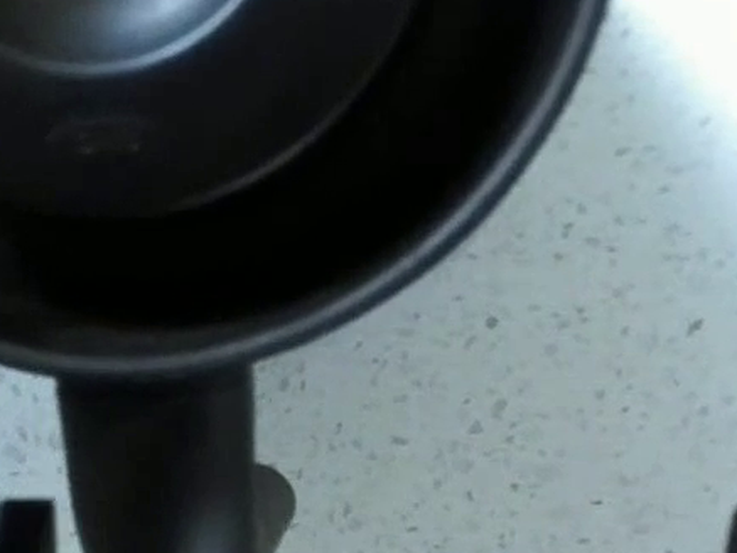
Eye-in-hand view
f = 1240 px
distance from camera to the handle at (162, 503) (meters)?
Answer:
Close to 0.181 meters.
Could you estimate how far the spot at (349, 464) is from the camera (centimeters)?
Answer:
Depth: 34.2 centimeters.
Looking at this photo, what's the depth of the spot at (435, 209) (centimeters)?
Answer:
I'd estimate 16.9 centimeters.
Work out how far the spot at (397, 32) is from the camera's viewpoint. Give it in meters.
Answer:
I'd estimate 0.162 meters.
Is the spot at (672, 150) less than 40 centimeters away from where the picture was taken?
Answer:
yes
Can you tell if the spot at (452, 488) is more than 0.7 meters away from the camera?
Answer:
no
